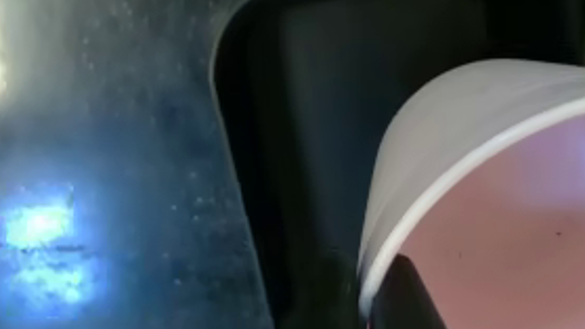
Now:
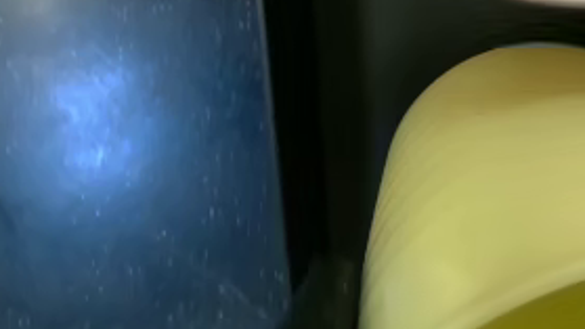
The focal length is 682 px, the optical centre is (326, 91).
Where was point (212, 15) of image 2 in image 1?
[223, 312]
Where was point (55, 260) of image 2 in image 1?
out of view
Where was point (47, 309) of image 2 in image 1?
out of view
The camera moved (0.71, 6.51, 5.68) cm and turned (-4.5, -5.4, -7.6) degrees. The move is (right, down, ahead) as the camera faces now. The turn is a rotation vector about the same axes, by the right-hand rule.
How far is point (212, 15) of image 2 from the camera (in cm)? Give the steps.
Match in image 1: (223, 312)
Lens distortion: small
With the camera's turn undone = (223, 312) rotated by (4.5, 5.4, 7.6) degrees = (265, 241)
Parallax in y = 241 - 15 = 226 px
Pixels from centre = 241 - 91 = 150 px
Depth = (focal length * move down - pixels from centre * move ahead) / parallax = (682 * 6.51 - 150 * 5.68) / 226 = (4439.82 - 852) / 226 = 3587.82 / 226 = 15.9 cm
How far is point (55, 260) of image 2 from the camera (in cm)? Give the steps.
Match in image 1: out of view, so can't triangulate
Estimated depth ≈ 16.9 cm
